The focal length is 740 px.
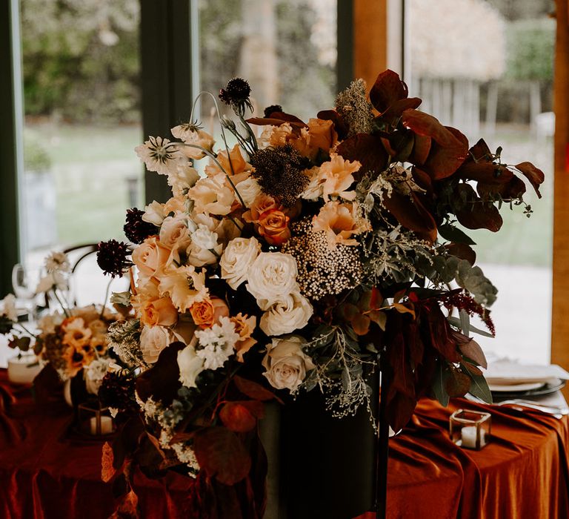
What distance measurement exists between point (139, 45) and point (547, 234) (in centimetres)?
206

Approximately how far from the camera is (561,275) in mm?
2762

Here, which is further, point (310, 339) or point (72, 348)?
point (72, 348)

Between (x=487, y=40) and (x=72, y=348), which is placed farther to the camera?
(x=487, y=40)

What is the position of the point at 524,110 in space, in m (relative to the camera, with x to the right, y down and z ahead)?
(0.93, -0.58, 2.88)

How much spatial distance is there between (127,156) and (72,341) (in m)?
2.24

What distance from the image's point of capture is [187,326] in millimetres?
1108

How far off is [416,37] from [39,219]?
88.2 inches

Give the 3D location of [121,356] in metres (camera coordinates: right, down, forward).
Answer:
(-0.27, 0.16, 1.25)

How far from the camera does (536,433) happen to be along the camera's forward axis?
63.0 inches

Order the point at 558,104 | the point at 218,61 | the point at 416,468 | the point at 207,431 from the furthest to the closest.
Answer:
the point at 218,61 → the point at 558,104 → the point at 416,468 → the point at 207,431

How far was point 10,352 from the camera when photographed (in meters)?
2.39

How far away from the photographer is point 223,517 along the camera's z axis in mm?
1019

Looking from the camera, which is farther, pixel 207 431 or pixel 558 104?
pixel 558 104

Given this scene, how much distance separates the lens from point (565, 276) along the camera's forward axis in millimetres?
2760

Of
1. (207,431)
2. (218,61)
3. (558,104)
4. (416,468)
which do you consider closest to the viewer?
(207,431)

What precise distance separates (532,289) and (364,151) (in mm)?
2219

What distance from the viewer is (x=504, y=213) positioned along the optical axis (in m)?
3.02

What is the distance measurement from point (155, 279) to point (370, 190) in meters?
0.35

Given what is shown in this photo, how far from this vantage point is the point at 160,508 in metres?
1.36

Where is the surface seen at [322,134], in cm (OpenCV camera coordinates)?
(6, -19, 113)

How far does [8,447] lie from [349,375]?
0.84m

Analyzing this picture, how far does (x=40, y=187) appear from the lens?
4023 mm
